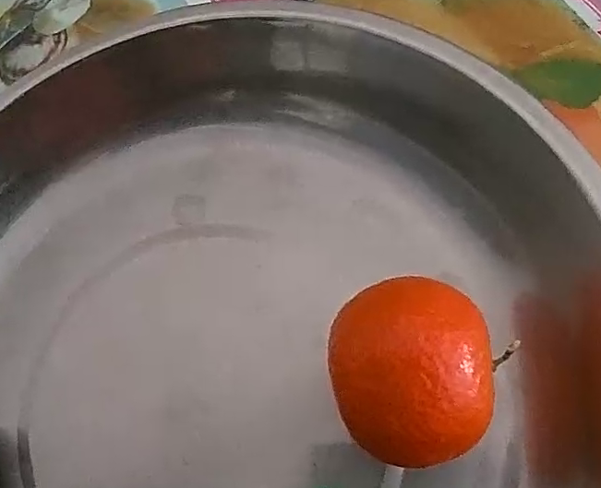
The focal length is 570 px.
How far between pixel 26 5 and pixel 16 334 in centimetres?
16.9

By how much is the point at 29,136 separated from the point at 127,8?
81 mm

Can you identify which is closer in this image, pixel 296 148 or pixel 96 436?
pixel 96 436

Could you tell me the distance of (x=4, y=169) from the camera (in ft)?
0.55

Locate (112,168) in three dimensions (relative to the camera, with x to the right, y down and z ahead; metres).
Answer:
(-0.059, -0.027, 0.176)

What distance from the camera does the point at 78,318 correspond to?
0.16 m

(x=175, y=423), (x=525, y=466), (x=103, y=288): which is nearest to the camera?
(x=525, y=466)

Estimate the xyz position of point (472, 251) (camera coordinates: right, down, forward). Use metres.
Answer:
(0.044, 0.000, 0.144)

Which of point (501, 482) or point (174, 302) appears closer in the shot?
point (501, 482)

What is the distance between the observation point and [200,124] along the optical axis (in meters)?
0.17

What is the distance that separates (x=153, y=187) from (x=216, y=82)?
38 millimetres

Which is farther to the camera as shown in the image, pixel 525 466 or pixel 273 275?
pixel 273 275

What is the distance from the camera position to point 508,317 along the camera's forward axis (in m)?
0.14

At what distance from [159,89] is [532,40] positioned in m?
0.12

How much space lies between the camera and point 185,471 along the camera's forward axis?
0.449 ft

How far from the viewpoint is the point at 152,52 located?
163 millimetres

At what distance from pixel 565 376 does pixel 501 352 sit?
0.02 metres

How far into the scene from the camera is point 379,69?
0.487ft

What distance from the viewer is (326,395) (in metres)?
0.14

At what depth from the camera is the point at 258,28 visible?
0.15 meters

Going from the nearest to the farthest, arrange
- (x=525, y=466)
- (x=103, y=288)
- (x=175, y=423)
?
(x=525, y=466), (x=175, y=423), (x=103, y=288)

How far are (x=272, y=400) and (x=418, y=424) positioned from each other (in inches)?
1.94

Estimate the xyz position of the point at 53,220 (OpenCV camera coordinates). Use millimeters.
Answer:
(-79, -11, 174)
